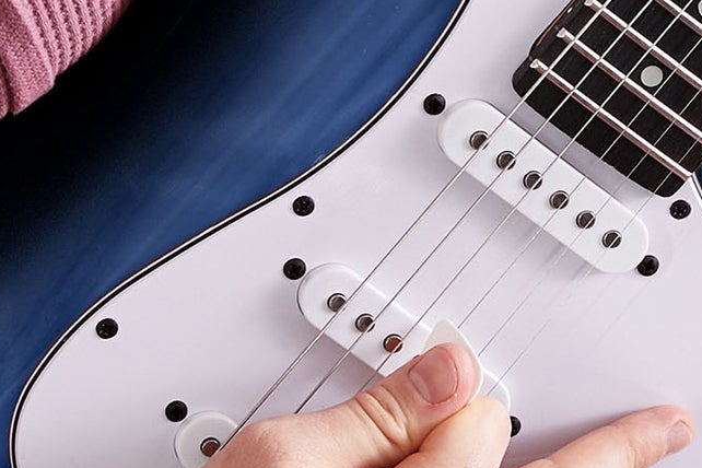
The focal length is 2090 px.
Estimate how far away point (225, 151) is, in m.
0.611
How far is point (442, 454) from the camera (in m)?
0.573
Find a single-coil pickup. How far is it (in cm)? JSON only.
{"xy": [541, 187], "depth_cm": 61.4}
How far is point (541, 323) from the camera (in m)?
0.626
